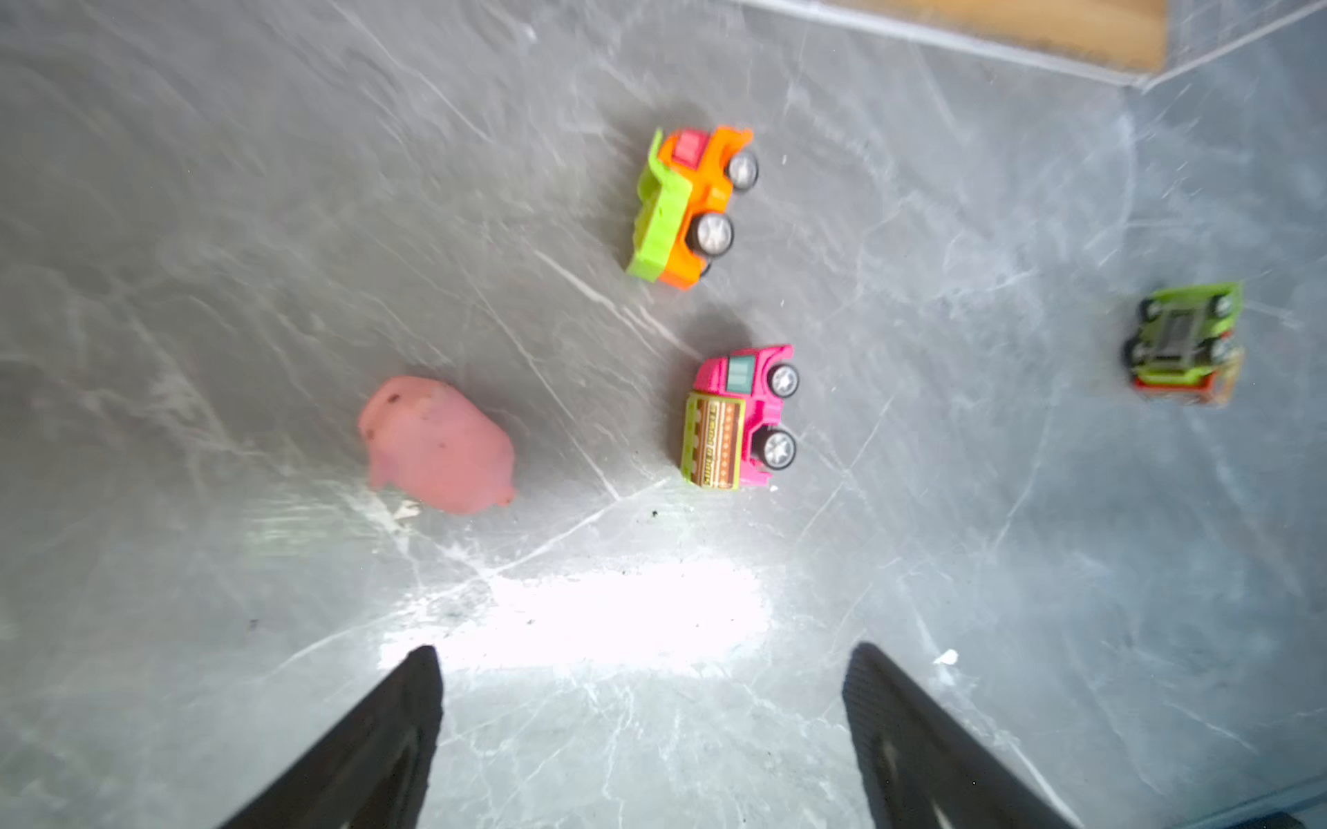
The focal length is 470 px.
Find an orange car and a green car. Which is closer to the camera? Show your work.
Orange car: pixel (697, 165), depth ≈ 14.6 cm
Green car: pixel (1182, 352), depth ≈ 22.5 cm
Compare the depths: 14.6 < 22.5
Answer: orange car
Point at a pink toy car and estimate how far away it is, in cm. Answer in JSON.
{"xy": [735, 441], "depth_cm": 15.6}
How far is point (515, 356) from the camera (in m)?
0.160
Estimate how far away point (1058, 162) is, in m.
0.223
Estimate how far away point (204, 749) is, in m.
0.142
